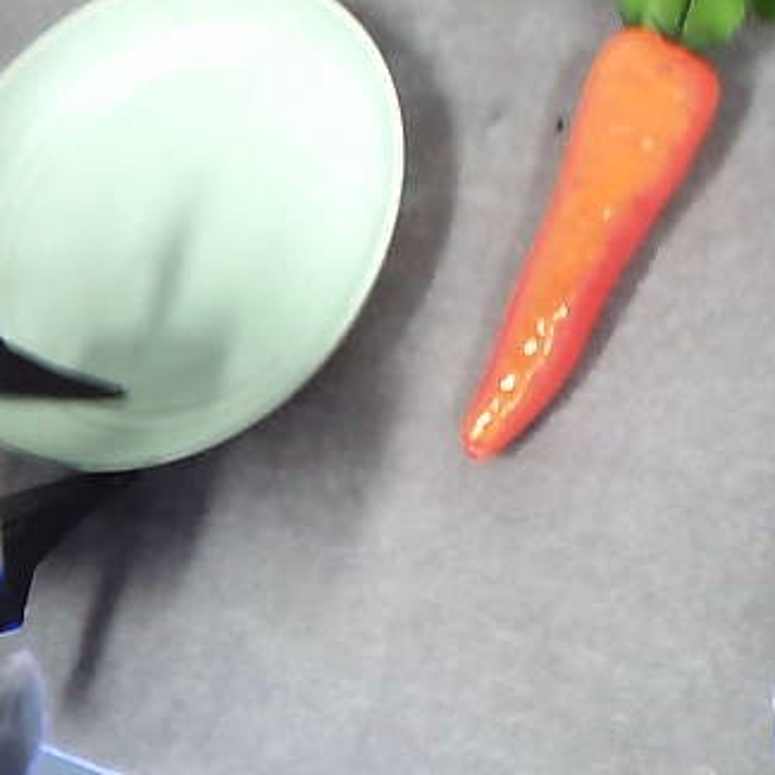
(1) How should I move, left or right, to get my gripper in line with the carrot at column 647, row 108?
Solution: right
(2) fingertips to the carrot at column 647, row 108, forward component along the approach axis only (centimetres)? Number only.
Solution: 22.6
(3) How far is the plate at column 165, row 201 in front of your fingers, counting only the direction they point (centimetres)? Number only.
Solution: 31.1
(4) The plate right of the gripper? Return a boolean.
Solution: False
